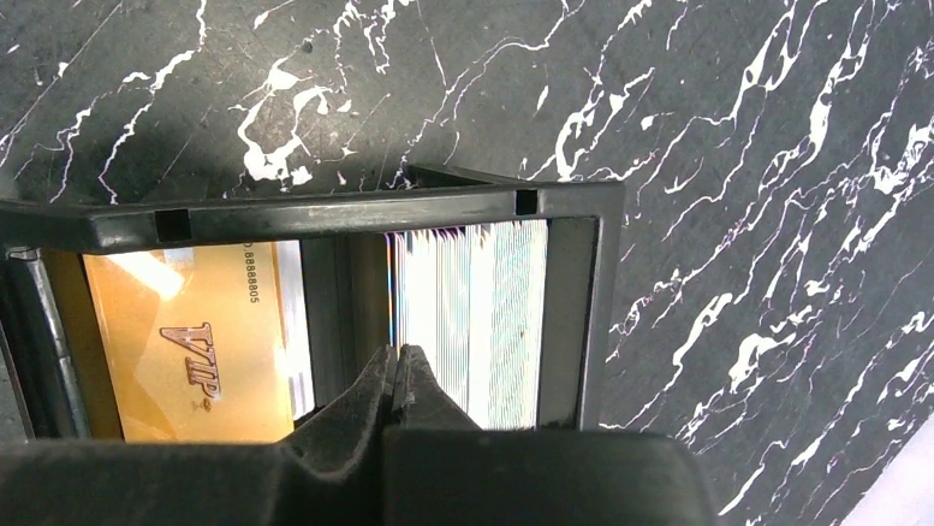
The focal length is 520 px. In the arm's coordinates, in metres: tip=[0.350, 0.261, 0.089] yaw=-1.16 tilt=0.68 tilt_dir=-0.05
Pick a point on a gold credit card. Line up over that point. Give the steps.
Gold credit card: at (189, 309)
Spot straight below the gripper: (371, 324)
Offset right in the picture ≈ -0.056 m
Offset up in the picture ≈ 0.007 m
Picture right, in the arm's axes = (cos(yaw), sin(yaw)) = (cos(-1.16), sin(-1.16)) = (0.399, -0.917)
Picture up, in the arm's axes = (-sin(yaw), cos(yaw)) = (0.917, 0.399)
Move = offset right × picture right + offset up × picture up = -0.056 × (0.399, -0.917) + 0.007 × (0.917, 0.399) = (-0.016, 0.054) m
Goal = tip + move = (0.350, 0.261) + (-0.016, 0.054) = (0.334, 0.315) m
Length of the move = √((-0.016)² + 0.054²) = 0.056 m
Lined up before moving (within 0.02 m)? 0.056 ≥ 0.02, so no
